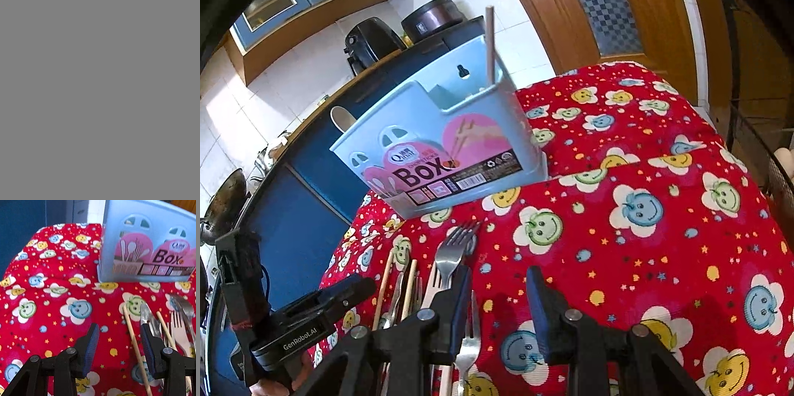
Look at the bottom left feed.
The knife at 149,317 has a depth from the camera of 15 cm.
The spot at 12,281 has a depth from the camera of 20 cm.
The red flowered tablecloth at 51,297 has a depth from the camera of 17 cm.
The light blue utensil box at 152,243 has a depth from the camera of 14 cm.
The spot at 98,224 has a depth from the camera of 34 cm.
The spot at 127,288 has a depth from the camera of 18 cm.
